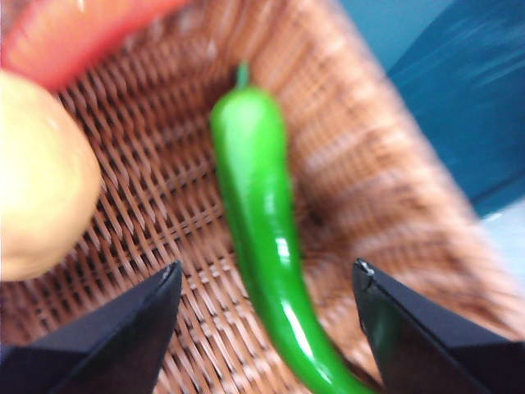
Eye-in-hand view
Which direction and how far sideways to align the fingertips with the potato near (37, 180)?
0.073 m to the left
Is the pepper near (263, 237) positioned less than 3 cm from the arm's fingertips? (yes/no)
Yes
